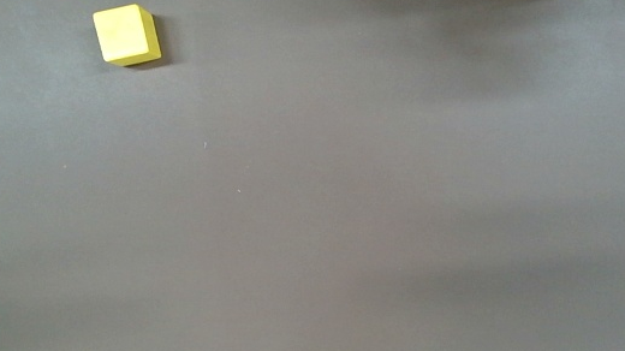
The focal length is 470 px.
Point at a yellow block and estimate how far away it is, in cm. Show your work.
Location: (125, 29)
Edge pixels: (120, 7), (134, 64)
Apparent size = √((134 − 120)² + (64 − 7)²) = 59 px
Real size ≈ 5.8 cm
Depth = focal length × real size ÷ apparent size = 470 × 5.8 ÷ 59 = 46.2 cm
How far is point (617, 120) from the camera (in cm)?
53.9
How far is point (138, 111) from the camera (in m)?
0.54
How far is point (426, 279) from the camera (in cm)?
58.2
